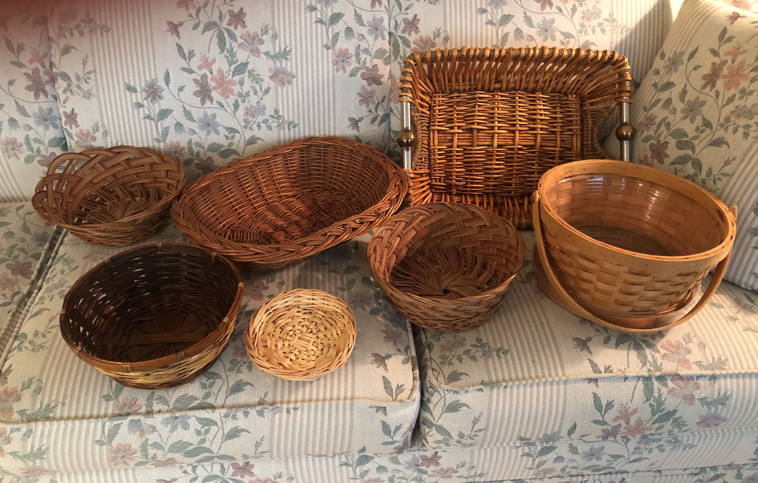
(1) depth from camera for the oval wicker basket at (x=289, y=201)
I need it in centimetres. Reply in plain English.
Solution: In camera coordinates, the oval wicker basket at (x=289, y=201) has a depth of 106 cm.
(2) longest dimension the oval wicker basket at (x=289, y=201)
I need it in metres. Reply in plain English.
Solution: The object referred to as the oval wicker basket at (x=289, y=201) is roughly 0.41 m long.
